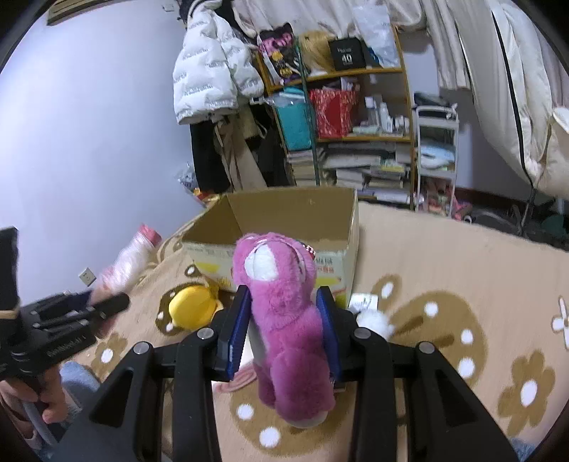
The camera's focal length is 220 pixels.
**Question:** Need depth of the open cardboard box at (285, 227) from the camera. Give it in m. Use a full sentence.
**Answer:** Along the camera's viewing axis, the open cardboard box at (285, 227) is 0.414 m out.

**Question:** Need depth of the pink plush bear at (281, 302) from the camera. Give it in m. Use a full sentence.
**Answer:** Along the camera's viewing axis, the pink plush bear at (281, 302) is 0.095 m out.

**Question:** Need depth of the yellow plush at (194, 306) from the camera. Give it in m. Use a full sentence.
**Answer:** Along the camera's viewing axis, the yellow plush at (194, 306) is 0.295 m out.

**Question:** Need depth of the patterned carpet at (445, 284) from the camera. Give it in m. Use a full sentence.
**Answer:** Along the camera's viewing axis, the patterned carpet at (445, 284) is 0.257 m out.

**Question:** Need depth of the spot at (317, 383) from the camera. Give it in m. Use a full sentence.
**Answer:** Along the camera's viewing axis, the spot at (317, 383) is 0.083 m out.

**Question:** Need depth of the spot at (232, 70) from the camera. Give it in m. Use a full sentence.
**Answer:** Along the camera's viewing axis, the spot at (232, 70) is 0.792 m out.

